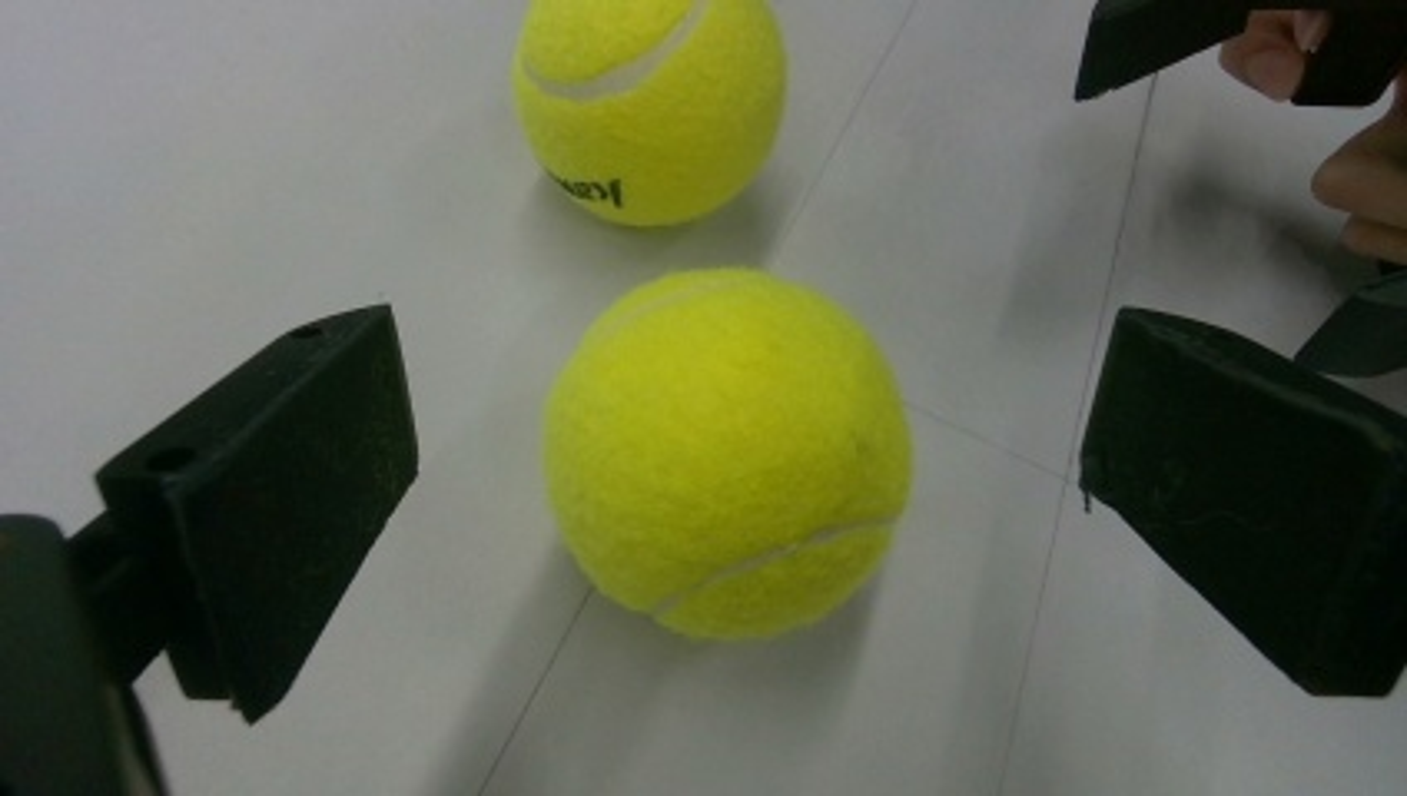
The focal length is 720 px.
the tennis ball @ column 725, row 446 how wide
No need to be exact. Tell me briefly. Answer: Best guess: 6 centimetres.
